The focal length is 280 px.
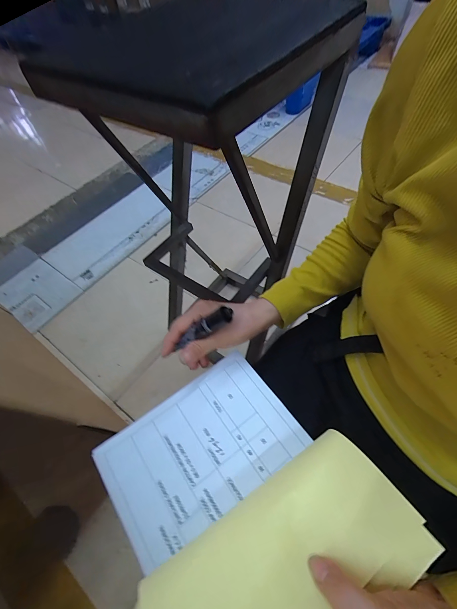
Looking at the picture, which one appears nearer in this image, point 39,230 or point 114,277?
point 114,277

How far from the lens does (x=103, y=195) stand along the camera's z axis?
1481 mm

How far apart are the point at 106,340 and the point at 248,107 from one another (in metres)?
0.771

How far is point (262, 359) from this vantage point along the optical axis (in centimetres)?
40.1

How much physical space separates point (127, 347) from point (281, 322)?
0.625 meters

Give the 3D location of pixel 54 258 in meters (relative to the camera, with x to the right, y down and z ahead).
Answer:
(-0.681, -0.175, 1.102)

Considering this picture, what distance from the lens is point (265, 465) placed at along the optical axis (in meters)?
0.301

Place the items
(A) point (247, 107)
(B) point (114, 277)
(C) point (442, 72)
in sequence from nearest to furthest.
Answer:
(C) point (442, 72) < (A) point (247, 107) < (B) point (114, 277)

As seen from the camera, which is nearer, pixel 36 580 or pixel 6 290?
pixel 36 580

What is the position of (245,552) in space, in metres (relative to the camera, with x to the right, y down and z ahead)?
(0.013, 0.189, 0.204)

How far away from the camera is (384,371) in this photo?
0.940 feet

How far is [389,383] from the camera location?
0.930 ft

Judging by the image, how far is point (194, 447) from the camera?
314mm

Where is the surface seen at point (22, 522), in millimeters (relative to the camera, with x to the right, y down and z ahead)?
(-466, 493, 609)

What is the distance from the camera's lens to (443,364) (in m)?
0.183

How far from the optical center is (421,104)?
0.173 metres

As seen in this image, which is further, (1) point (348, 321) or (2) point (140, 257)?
(2) point (140, 257)

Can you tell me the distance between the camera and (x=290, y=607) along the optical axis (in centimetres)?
18.1

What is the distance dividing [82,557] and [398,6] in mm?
2812

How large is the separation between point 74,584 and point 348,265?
0.805m

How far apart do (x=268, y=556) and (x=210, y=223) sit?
4.397 ft

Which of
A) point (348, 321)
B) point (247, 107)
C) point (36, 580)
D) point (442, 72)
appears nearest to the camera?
point (442, 72)

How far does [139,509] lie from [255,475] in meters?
0.126
